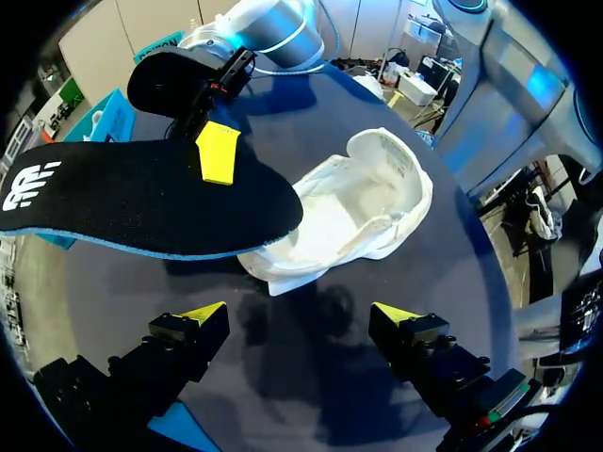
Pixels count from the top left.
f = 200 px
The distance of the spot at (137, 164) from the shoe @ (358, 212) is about 24 centimeters.
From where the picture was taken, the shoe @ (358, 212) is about 25 centimeters away.
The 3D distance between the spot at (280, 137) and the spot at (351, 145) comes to 22 centimeters.
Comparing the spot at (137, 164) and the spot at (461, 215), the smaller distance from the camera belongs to the spot at (137, 164).
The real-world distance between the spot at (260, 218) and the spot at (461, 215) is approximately 38 centimeters.
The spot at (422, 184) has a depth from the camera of 12 centimeters.
